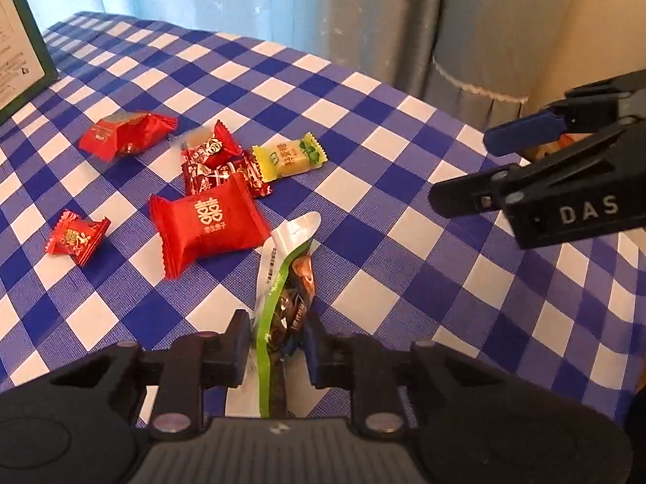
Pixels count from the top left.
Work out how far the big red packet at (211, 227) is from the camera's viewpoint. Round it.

The camera is separated from the big red packet at (211, 227) by 0.19 m.

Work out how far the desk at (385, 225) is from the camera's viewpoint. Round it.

The camera is separated from the desk at (385, 225) by 0.21 m.

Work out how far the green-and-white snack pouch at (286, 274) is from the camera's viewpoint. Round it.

The camera is separated from the green-and-white snack pouch at (286, 274) by 0.16 m.

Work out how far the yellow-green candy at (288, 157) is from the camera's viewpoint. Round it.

The camera is separated from the yellow-green candy at (288, 157) by 0.23 m.

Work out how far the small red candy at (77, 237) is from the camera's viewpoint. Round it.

The camera is separated from the small red candy at (77, 237) by 0.20 m.

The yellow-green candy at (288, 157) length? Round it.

Physically, the yellow-green candy at (288, 157) is about 0.05 m in length.

